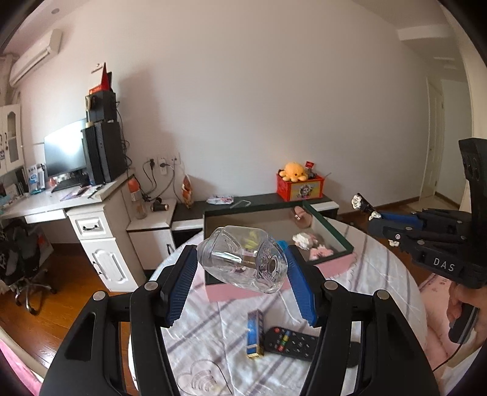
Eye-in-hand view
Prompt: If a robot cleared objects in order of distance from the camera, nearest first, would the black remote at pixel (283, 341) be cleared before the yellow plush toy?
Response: yes

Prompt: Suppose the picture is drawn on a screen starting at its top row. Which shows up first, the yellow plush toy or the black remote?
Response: the yellow plush toy

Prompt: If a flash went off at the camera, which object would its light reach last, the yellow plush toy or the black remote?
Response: the yellow plush toy

